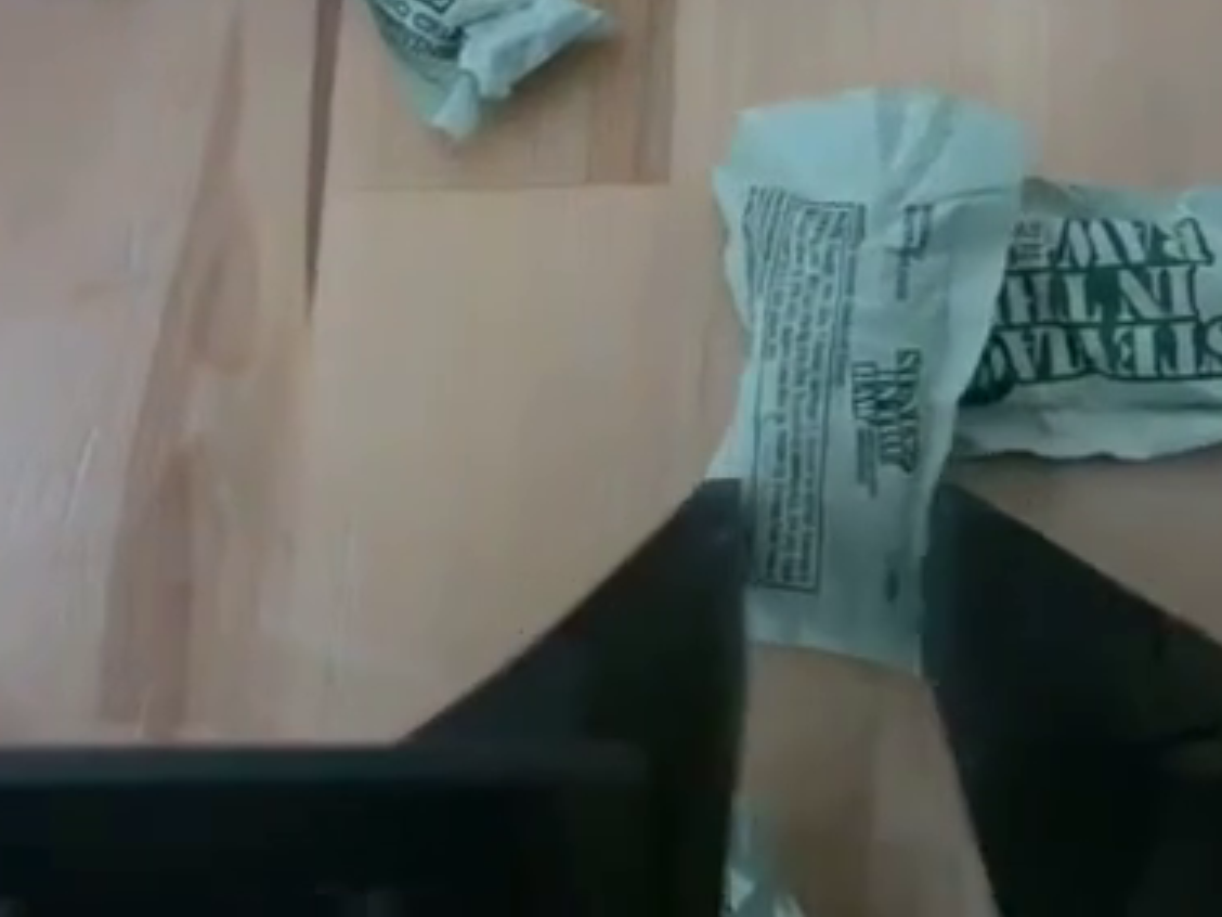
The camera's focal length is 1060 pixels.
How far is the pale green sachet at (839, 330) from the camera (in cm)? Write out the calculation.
Actual size ~ 5.6 cm
Edges: (778, 642), (887, 93)
Apparent size = sqrt((887 - 778)**2 + (642 - 93)**2) = 560 px
Distance from the camera = focal length * actual size / apparent size = 1060 * 5.6 / 560 = 10.6 cm
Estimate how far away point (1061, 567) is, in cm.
8.4
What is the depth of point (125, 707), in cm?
12.1
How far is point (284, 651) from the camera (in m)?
0.120
